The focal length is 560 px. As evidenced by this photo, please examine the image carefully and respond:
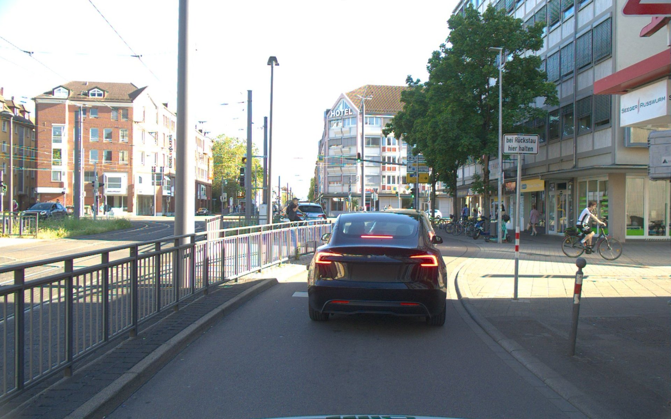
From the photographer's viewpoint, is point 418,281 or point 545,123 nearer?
point 418,281

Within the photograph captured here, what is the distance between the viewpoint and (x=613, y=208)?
25.6m

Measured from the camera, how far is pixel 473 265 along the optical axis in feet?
48.6

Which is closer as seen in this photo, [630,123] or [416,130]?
[630,123]

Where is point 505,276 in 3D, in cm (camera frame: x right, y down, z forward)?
(369, 150, 1268)

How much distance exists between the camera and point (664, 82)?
27.1 feet

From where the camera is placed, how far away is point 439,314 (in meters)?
7.27

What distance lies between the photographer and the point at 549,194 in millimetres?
32803

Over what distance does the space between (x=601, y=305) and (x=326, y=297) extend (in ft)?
15.0

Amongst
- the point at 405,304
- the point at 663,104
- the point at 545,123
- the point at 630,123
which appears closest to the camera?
the point at 405,304

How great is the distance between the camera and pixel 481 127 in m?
32.2

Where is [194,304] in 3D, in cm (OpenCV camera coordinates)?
(-206, 132, 796)

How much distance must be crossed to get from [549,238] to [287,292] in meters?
21.6

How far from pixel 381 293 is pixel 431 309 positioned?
62 centimetres

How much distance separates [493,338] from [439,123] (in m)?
22.0

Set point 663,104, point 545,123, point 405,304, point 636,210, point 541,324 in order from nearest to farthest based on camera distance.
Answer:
point 405,304 < point 541,324 < point 663,104 < point 636,210 < point 545,123

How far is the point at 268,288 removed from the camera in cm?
1032

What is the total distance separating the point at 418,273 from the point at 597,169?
20.6 metres

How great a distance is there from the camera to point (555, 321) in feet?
24.9

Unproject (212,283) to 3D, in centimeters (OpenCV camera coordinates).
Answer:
(-205, 118, 901)

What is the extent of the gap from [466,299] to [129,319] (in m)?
5.49

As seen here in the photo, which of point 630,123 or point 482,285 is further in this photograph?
point 482,285

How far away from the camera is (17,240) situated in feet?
69.8
